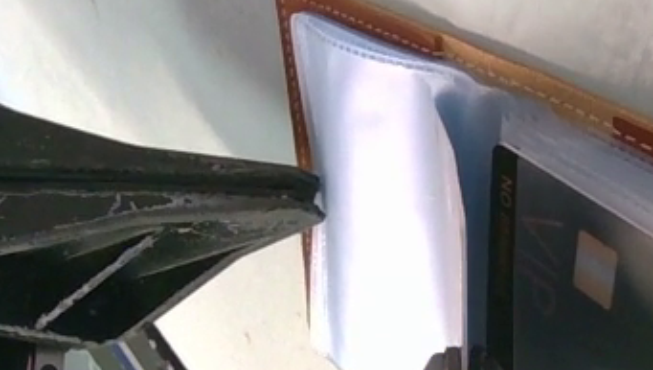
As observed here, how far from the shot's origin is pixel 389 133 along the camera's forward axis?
16.9cm

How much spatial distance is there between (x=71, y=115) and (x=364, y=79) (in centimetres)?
26.3

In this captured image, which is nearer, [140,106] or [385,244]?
[385,244]

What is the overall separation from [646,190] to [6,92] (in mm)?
443

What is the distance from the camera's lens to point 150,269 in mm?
227

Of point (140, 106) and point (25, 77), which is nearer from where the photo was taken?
point (140, 106)

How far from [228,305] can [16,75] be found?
0.698ft

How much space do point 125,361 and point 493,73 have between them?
398 millimetres

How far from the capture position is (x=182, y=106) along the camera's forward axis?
0.939ft

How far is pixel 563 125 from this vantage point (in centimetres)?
13.3

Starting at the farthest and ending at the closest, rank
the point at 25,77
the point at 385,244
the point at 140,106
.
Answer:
the point at 25,77
the point at 140,106
the point at 385,244

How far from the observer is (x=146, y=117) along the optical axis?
0.32 metres

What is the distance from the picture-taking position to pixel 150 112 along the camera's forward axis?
1.033 ft

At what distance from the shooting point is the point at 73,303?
0.23 m

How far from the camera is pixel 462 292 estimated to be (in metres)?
0.15

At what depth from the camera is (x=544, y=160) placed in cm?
13.0

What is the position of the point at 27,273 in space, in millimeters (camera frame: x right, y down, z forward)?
(-74, 23, 222)

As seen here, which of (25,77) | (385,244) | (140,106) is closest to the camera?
(385,244)

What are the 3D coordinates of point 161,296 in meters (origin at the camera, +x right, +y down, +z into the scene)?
(-0.043, 0.030, 0.230)

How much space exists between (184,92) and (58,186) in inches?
3.47

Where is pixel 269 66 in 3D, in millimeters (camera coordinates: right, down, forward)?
(-14, -30, 223)

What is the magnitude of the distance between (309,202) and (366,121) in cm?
3.6
